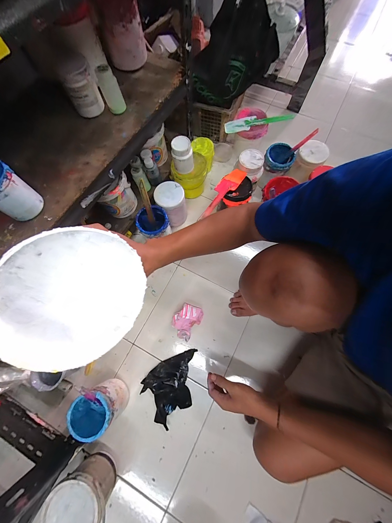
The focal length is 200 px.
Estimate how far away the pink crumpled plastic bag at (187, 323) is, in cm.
64.3
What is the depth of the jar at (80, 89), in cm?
47.4
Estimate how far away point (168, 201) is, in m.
0.663
